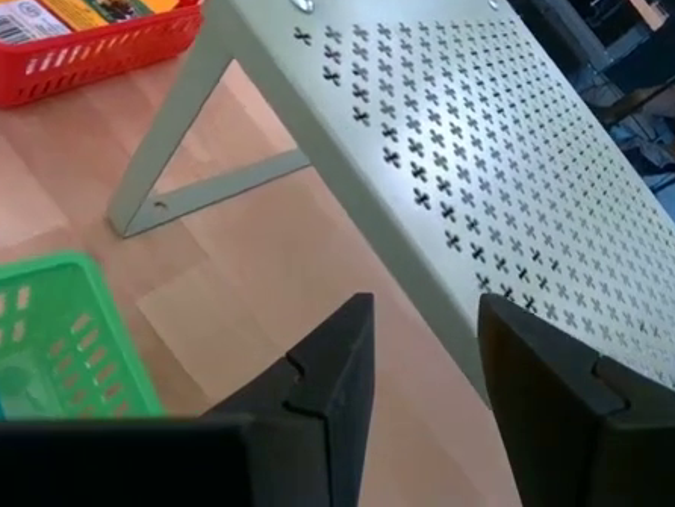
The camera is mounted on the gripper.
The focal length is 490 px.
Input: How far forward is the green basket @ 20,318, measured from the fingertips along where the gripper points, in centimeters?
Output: 6.2
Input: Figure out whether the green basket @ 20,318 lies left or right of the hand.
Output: left
